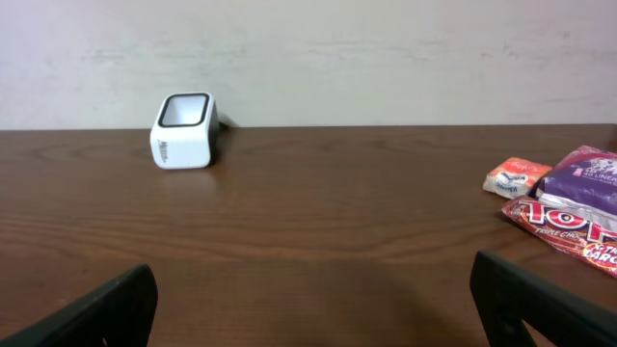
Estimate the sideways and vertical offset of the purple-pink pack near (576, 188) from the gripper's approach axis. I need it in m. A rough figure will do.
right by 0.29 m, down by 0.08 m
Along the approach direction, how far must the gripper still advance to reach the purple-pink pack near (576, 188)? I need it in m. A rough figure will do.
around 0.22 m
